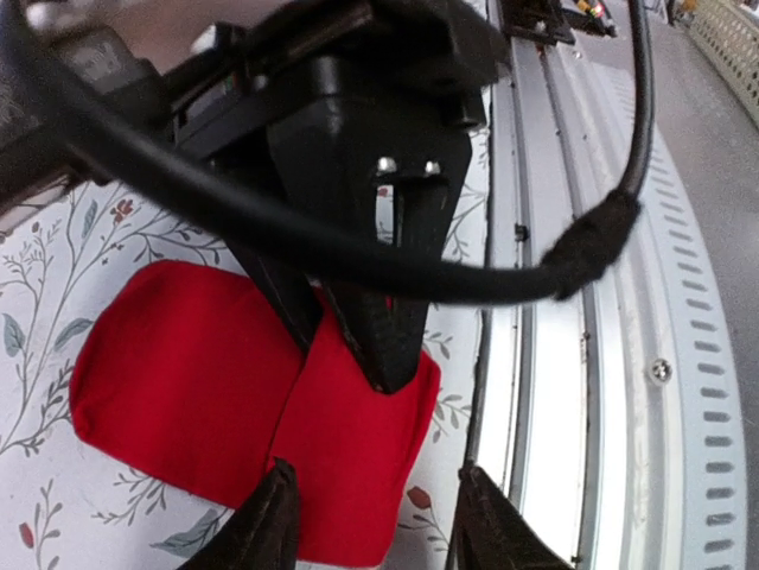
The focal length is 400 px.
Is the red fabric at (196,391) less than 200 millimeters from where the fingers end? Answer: Yes
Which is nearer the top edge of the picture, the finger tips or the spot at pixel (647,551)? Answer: The finger tips
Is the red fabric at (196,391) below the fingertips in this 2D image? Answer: No
